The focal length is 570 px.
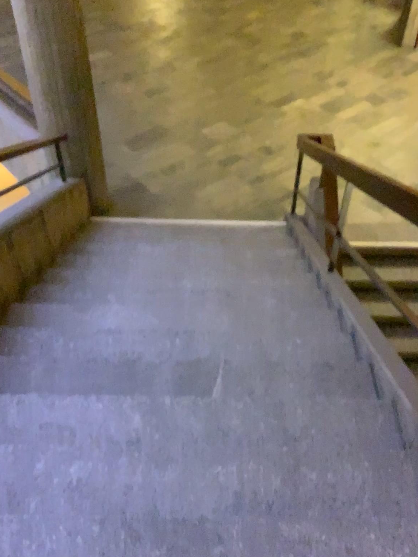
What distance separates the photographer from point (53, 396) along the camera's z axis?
2334 millimetres

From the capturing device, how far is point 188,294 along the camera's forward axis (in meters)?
3.42

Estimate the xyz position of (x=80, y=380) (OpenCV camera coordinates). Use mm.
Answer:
(-559, 444, 2489)

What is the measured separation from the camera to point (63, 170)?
486 centimetres

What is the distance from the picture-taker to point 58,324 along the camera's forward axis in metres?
3.00

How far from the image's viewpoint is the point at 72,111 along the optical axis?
4924 mm

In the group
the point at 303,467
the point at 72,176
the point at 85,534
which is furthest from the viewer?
the point at 72,176

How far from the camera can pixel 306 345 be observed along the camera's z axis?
9.32ft

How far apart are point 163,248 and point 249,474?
2628mm

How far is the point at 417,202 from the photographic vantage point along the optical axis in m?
2.18

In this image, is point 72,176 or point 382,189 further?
point 72,176

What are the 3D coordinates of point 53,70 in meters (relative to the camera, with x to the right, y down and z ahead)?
(-1.25, -1.67, 4.71)

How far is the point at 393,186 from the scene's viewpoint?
2.41 m

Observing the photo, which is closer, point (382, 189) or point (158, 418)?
point (158, 418)

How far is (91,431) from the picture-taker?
2.05m

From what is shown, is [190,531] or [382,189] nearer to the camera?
[190,531]

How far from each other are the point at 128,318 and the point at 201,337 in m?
0.44

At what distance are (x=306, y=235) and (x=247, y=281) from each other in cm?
109

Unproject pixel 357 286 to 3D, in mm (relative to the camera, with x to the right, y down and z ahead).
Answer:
(846, 45, 3225)

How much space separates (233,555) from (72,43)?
4.30m

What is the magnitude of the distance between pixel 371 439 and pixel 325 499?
40 centimetres

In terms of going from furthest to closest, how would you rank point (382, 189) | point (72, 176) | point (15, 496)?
point (72, 176), point (382, 189), point (15, 496)

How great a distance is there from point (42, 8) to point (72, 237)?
1.76m
